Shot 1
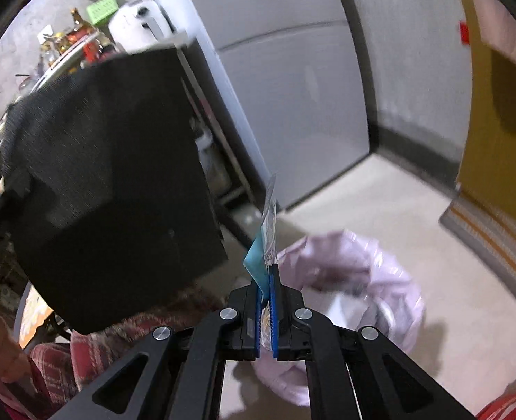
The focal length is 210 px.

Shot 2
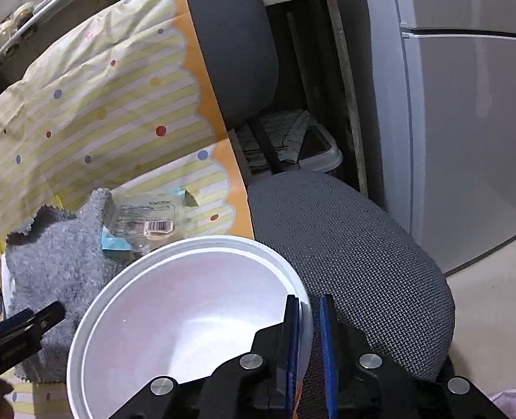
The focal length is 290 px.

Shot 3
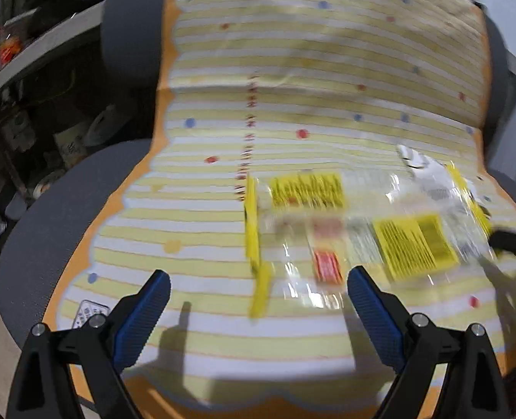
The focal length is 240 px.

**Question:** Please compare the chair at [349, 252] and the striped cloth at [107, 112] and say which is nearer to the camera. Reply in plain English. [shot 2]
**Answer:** The nearer one is the chair.

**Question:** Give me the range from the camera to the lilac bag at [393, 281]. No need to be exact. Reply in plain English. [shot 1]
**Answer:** 27 centimetres.

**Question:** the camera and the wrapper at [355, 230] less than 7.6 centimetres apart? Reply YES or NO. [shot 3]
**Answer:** NO

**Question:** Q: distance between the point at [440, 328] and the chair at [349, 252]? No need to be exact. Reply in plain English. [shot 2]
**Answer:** Roughly 10 centimetres in a straight line.

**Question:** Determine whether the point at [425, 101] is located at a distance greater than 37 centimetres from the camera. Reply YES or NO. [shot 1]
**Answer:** YES

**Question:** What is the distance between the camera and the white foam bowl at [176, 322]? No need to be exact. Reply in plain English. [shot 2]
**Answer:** About 18 centimetres from the camera.

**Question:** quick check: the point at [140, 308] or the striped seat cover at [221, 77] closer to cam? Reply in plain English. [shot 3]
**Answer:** Closer: the point at [140, 308]

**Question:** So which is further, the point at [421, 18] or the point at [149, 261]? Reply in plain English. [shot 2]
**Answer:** I'd go with the point at [421, 18].

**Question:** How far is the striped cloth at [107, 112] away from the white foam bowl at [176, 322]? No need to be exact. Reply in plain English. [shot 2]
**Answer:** Estimated: 33 centimetres.

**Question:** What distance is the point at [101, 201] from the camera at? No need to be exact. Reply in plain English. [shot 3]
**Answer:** It's roughly 22 centimetres from the lens.

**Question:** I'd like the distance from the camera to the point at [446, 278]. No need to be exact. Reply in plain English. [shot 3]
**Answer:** Depth: 13 centimetres.

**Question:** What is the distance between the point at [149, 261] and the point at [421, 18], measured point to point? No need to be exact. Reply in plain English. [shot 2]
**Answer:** About 44 centimetres, straight-line.

